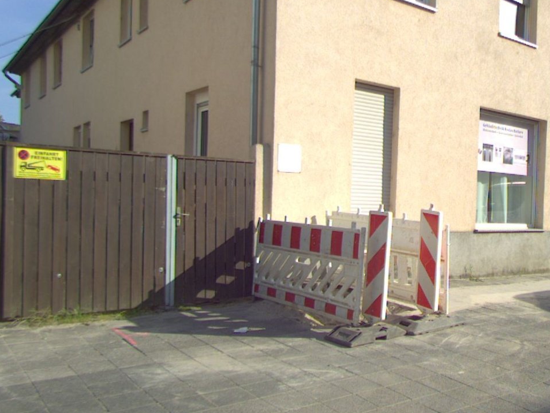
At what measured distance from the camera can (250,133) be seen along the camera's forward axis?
7.91 metres

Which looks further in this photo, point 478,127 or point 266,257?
point 478,127

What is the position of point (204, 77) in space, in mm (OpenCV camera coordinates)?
(-1089, -1969, 9508)

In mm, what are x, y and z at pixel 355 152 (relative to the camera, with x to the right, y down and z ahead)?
(1181, -764, 8373)

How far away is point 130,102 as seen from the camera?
12815mm

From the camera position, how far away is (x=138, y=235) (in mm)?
6795

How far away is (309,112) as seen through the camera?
25.7 ft

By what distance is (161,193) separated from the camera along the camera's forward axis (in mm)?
6934

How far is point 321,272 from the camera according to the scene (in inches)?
310

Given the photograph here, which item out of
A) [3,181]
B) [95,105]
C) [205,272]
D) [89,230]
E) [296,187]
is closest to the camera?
[3,181]

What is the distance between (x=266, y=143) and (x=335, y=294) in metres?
2.09

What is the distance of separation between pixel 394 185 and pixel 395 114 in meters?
1.06

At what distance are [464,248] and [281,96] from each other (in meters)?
4.15

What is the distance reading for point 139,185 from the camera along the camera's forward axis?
6.81 m

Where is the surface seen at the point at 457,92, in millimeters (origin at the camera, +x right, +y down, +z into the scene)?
(3034, -1839, 9212)

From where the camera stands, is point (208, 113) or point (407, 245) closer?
point (407, 245)

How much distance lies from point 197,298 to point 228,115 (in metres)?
2.85

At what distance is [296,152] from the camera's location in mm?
7720

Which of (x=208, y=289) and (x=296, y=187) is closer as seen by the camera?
(x=208, y=289)

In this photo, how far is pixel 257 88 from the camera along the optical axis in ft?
25.9

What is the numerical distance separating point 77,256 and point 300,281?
2.50 metres

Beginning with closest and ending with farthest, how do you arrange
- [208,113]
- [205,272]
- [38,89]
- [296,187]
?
[205,272]
[296,187]
[208,113]
[38,89]

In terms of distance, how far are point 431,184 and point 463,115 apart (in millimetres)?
1361
